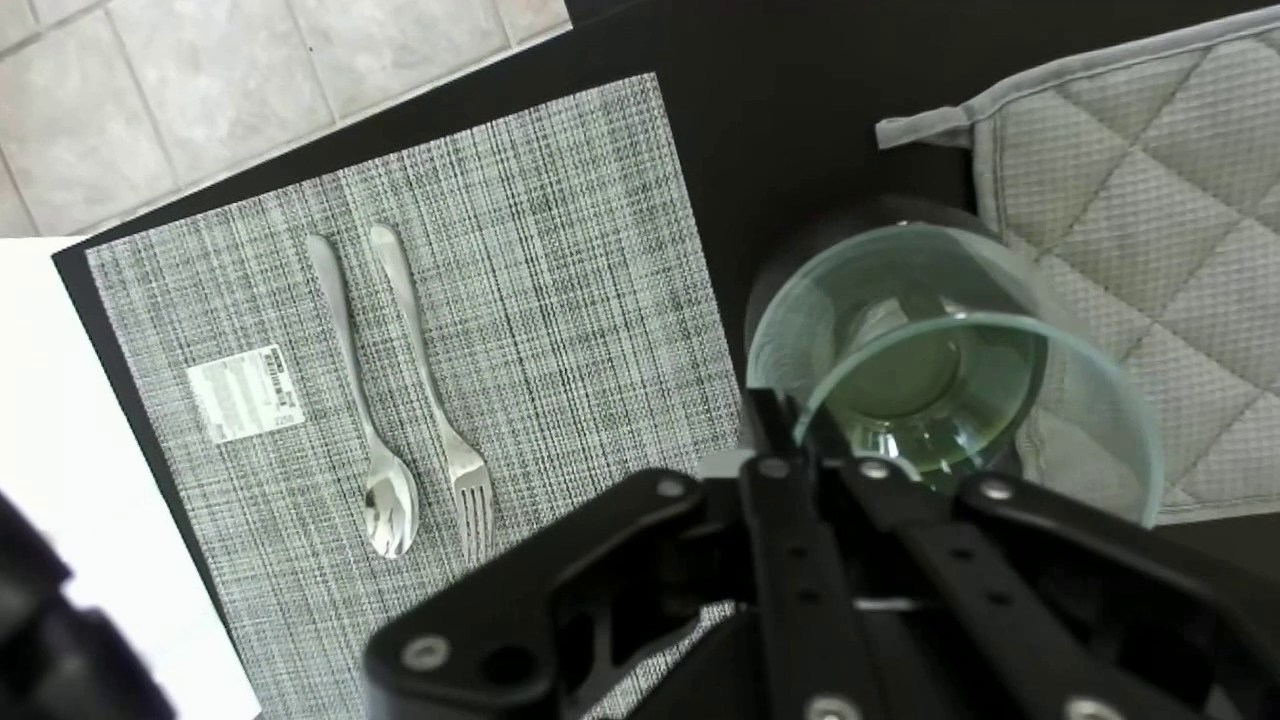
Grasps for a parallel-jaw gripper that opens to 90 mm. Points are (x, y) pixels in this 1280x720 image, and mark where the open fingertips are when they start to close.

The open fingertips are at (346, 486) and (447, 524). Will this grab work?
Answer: Yes

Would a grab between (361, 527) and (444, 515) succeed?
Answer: Yes

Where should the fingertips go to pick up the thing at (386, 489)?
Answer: [[357, 508], [438, 501]]

